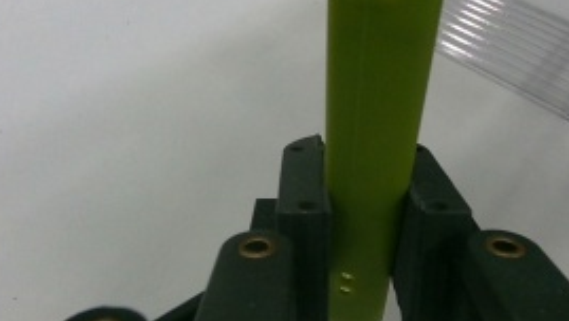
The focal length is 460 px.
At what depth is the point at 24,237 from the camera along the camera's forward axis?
0.180m

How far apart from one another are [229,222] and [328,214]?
0.385 feet

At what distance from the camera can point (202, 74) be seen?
0.803ft

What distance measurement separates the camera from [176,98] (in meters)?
0.233

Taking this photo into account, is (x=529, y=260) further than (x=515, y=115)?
No

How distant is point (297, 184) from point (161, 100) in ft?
0.536

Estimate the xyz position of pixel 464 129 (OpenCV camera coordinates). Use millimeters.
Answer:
(92, -16, 229)

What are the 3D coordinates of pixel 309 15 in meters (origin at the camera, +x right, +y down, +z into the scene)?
(0.016, -0.092, 0.287)

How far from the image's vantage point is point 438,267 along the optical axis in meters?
0.077

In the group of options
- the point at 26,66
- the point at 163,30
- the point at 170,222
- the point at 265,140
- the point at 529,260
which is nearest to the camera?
the point at 529,260

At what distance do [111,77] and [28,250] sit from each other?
0.099 m

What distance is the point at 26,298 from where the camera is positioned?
16.5 centimetres

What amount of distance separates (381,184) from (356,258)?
0.059 ft

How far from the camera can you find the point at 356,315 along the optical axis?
9.7cm

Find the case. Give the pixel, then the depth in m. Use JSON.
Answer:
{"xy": [383, 70], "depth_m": 0.066}

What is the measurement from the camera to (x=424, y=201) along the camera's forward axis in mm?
77

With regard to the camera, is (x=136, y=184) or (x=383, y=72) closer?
(x=383, y=72)

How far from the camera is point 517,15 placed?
27.5cm
